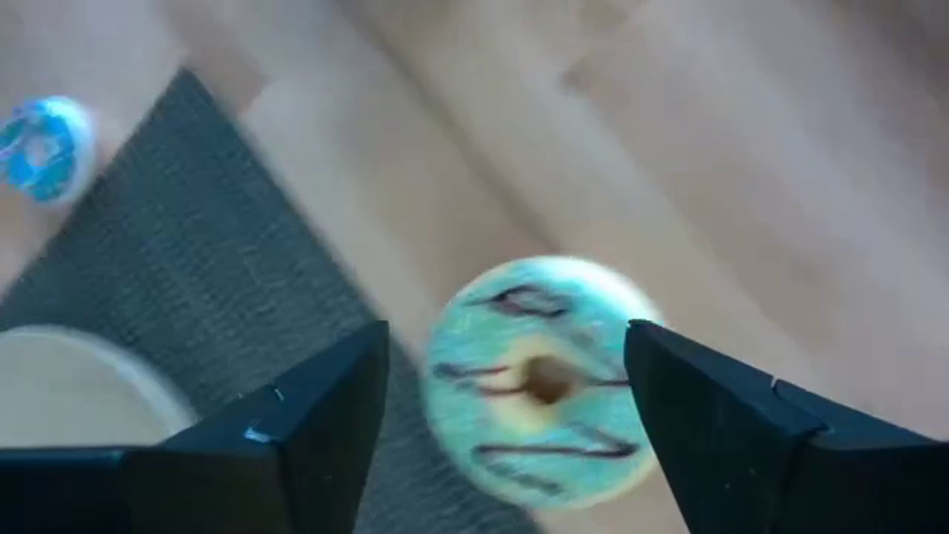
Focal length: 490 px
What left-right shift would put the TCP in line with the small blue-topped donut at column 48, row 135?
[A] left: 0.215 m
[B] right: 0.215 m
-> A
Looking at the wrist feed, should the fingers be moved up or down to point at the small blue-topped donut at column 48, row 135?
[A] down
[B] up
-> B
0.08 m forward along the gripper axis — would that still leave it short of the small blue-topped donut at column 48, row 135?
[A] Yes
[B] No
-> A
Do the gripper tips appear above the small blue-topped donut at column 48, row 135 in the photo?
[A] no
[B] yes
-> A
